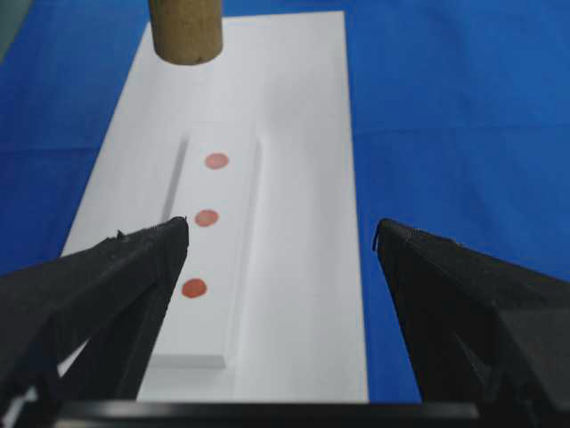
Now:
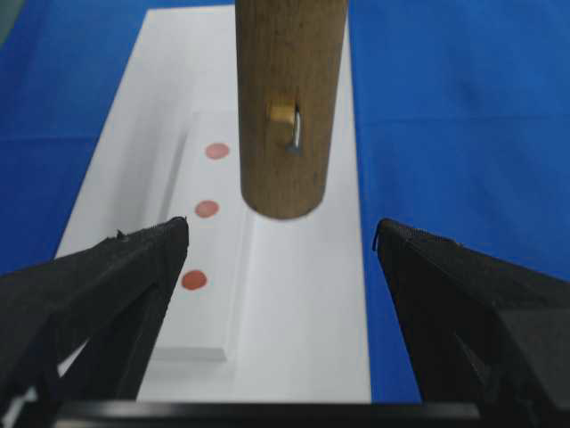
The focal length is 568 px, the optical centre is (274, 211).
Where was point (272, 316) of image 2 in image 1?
[271, 324]
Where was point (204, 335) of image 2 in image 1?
[204, 342]
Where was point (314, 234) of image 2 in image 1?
[313, 242]
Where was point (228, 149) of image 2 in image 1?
[228, 159]
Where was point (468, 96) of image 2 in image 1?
[463, 107]
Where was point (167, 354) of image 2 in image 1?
[167, 361]
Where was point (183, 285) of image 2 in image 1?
[183, 293]
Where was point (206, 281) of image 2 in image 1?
[205, 289]
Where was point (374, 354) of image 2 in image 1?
[373, 360]
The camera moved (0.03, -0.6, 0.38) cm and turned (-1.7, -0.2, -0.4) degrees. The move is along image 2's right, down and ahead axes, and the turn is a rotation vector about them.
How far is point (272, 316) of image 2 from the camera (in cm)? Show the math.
Same point in image 1: (271, 324)
Lens distortion: small
With the camera's turn undone = (271, 324) rotated by (1.7, 0.2, 0.4) degrees = (272, 307)
Shift in y = 307 - 316 = -9 px, too small to triangulate
Estimated depth: about 36.7 cm
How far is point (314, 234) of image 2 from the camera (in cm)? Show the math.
Same point in image 1: (313, 242)
Lens distortion: small
With the camera's turn undone = (313, 242) rotated by (1.7, 0.2, 0.4) degrees = (315, 225)
Shift in y = 225 - 234 = -9 px, too small to triangulate
Estimated depth: about 41.1 cm
